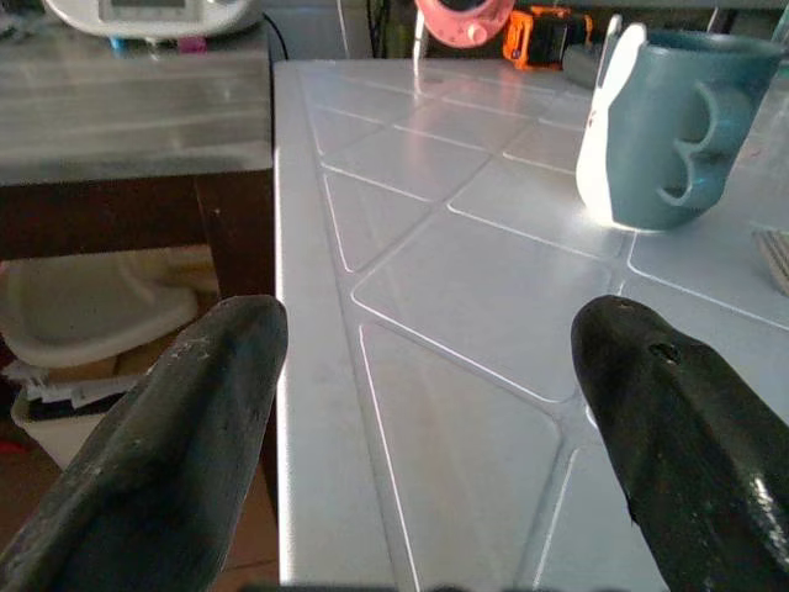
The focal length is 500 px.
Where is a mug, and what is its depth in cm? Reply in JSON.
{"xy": [678, 95], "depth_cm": 21.9}
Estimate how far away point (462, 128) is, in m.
0.415
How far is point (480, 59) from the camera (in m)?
0.661
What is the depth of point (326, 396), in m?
0.168
